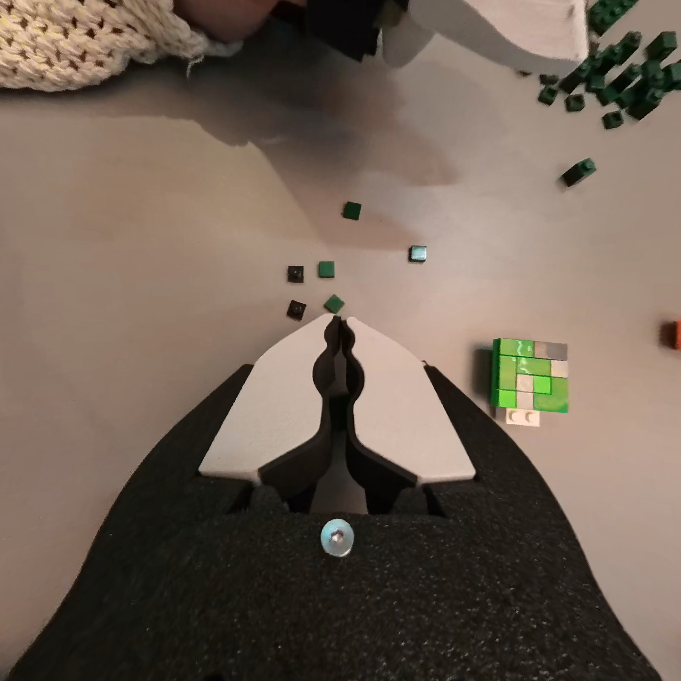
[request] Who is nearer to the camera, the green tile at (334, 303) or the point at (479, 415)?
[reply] the point at (479, 415)
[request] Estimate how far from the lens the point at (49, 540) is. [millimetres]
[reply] 138 millimetres
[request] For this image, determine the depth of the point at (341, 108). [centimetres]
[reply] 16.0 centimetres
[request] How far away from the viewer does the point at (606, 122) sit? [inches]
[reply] 6.3 inches
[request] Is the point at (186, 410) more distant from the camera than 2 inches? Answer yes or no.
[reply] yes
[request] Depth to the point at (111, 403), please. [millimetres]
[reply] 144 millimetres
